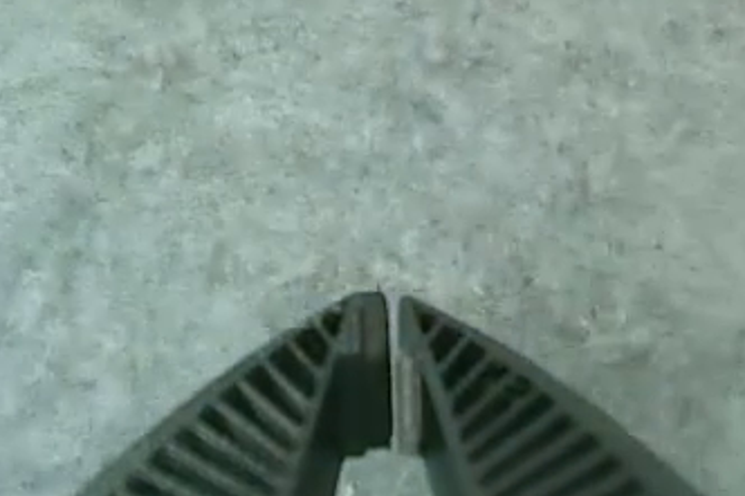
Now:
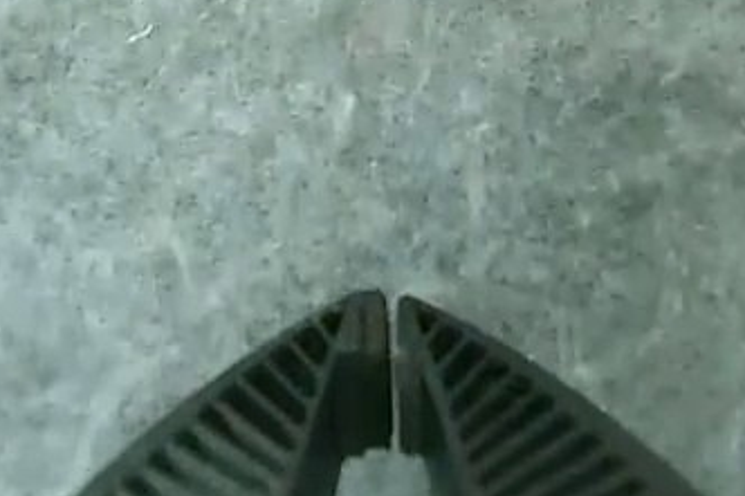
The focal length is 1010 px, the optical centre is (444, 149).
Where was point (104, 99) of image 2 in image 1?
hidden
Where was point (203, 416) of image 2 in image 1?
on the gripper
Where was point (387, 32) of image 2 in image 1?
hidden
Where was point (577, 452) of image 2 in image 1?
on the gripper
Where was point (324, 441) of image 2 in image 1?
on the gripper
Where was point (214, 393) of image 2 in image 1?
on the gripper
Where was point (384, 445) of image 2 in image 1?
on the gripper
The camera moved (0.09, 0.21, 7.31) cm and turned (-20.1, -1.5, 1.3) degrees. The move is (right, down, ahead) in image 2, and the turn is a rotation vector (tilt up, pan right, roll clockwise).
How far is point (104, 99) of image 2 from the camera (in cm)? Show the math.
In image 1: hidden, so can't triangulate
Estimated depth ~ 15.7 cm
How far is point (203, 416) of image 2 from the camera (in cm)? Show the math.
In image 1: it moves with the camera, so can't triangulate
Estimated depth ~ 10.6 cm
